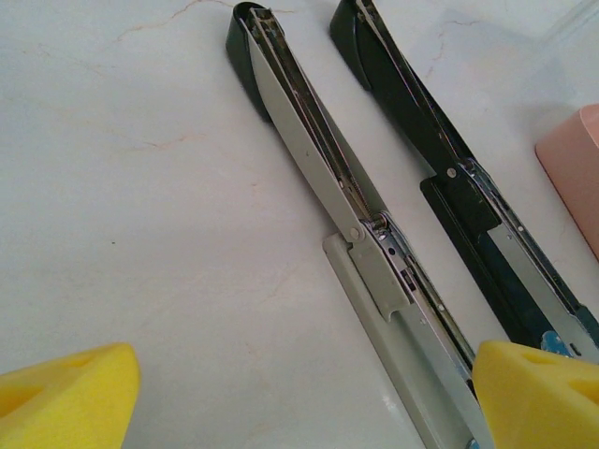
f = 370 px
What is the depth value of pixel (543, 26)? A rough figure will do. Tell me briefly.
Looks like 18 inches.
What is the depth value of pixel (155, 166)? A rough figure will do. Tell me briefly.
Looks like 7 inches.
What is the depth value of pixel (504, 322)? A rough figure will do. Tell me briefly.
Looks like 9 inches.
